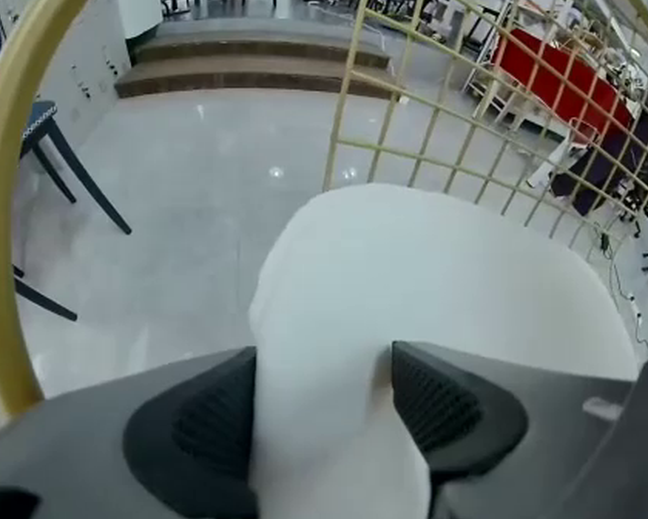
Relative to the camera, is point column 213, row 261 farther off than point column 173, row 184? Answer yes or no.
No.
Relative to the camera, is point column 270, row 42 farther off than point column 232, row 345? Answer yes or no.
Yes.
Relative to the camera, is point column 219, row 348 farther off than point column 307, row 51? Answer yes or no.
No.
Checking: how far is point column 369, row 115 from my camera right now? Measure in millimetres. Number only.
1126
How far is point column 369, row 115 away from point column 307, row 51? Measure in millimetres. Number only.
650
